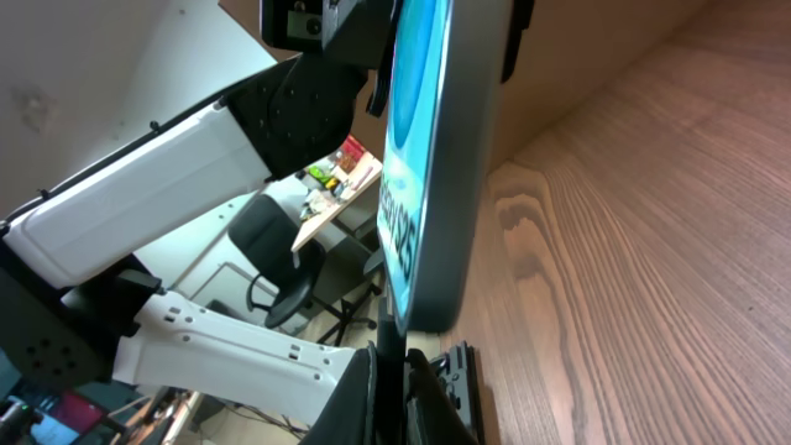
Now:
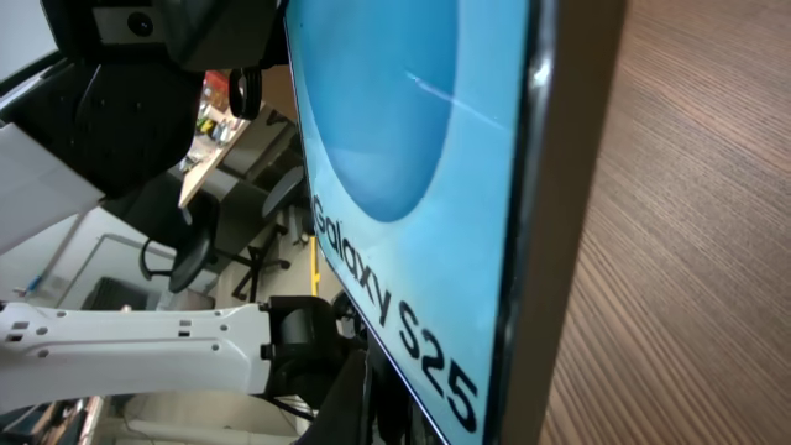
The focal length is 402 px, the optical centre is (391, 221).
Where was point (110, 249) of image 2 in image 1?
[226, 276]
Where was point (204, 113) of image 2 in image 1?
[331, 172]
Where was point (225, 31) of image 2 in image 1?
moved
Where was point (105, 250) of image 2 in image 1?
[222, 276]
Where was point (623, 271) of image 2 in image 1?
[769, 414]
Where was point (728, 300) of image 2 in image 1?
out of view
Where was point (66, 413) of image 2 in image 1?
[157, 415]
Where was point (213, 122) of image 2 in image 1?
[337, 181]
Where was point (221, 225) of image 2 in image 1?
[323, 274]
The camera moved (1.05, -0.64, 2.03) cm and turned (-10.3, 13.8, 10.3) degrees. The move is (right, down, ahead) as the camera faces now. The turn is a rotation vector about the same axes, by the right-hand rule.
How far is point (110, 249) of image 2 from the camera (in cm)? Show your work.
In image 1: (226, 276)
Lens distortion: small
Without the rotation = (226, 276) rotated by (10.3, -13.8, -10.3) degrees = (110, 248)
Parallax in y = 248 − 249 = -1 px, too small to triangulate
Depth by eye ≈ 289.9 cm
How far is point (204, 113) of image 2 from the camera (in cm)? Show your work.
In image 1: (331, 172)
Lens distortion: small
Without the rotation = (331, 172) rotated by (10.3, -13.8, -10.3) degrees = (206, 112)
Parallax in x = 206 − 204 = 2 px, too small to triangulate
Depth by eye ≈ 210.3 cm
